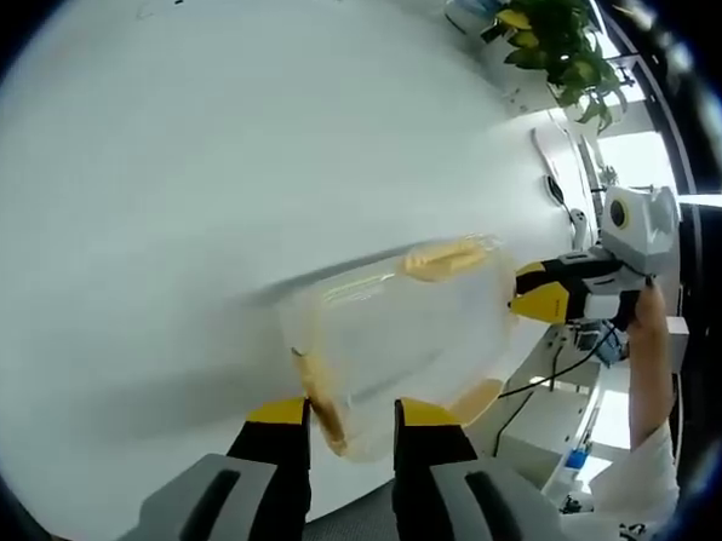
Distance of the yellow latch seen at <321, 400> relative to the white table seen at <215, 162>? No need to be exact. 16 centimeters.
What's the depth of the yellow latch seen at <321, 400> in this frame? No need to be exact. 10 centimeters.
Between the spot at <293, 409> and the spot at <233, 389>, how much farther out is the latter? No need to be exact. 5 centimeters.
